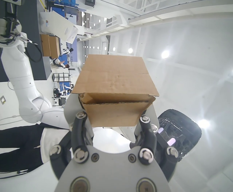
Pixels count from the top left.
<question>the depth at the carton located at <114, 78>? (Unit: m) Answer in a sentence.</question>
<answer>It's roughly 0.09 meters from the lens.</answer>
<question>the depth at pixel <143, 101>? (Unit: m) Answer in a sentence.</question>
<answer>It's roughly 0.09 meters from the lens.</answer>
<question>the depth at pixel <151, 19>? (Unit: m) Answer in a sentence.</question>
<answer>It's roughly 4.93 meters from the lens.</answer>
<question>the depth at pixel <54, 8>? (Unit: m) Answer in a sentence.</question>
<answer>It's roughly 4.59 meters from the lens.</answer>
